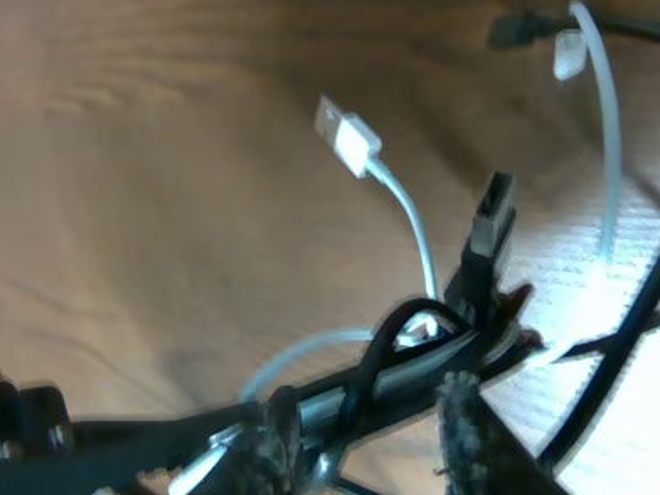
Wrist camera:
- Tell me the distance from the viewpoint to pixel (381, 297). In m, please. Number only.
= 0.277
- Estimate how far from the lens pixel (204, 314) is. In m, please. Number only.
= 0.395
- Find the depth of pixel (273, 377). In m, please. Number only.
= 0.360
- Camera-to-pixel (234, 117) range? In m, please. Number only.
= 0.312
